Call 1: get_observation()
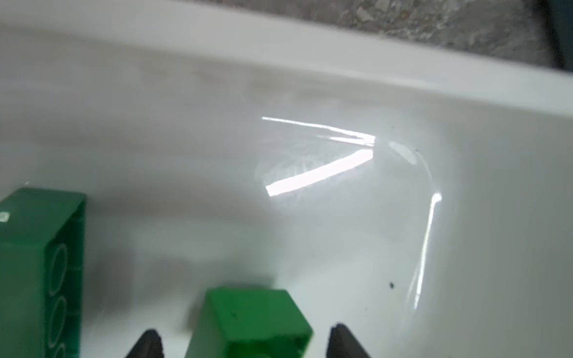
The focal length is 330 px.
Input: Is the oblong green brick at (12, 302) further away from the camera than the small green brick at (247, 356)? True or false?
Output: false
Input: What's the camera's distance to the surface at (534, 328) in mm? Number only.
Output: 113
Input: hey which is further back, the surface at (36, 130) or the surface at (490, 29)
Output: surface at (490, 29)
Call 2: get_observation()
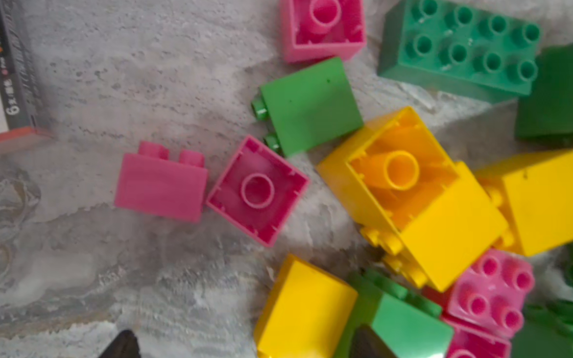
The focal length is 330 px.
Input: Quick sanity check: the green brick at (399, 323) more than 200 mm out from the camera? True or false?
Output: false
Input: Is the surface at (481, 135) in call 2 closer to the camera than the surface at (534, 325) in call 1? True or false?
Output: false
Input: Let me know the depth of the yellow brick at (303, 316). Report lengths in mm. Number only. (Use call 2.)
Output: 145
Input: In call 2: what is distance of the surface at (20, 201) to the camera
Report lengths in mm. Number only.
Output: 134
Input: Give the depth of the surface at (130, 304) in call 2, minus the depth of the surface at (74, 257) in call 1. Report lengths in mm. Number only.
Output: 48
